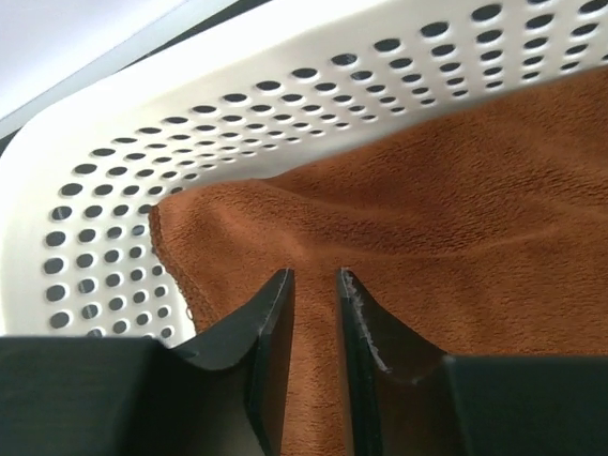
Prompt: is the camera less than 70 mm away from the rust-brown towel at 491,219
A. Yes B. No
Response: B

Prompt: What's the depth to the white basket at 297,89?
A. 125 mm B. 1121 mm C. 260 mm D. 540 mm
Response: A

Prompt: What distance is there between the white basket at 297,89 and the rust-brown towel at 491,219?
A. 156 mm B. 272 mm C. 89 mm
Response: C

Prompt: distance from camera to point 280,313?
A. 208 mm B. 109 mm
Response: B

Prompt: I want to know how far point 152,191 is from the camera.
A. 124 mm B. 183 mm
Response: B

Prompt: Estimate the camera's range to point 535,104.
A. 104 mm B. 147 mm
Response: B

Prompt: Find the difference in distance from the camera, point 236,156 versus point 160,432.
A. 72 mm B. 437 mm C. 132 mm D. 240 mm
Response: C

Prompt: How far off is point 3,147 from whoever took this picture?
A. 751 mm B. 1211 mm C. 465 mm D. 289 mm
Response: D

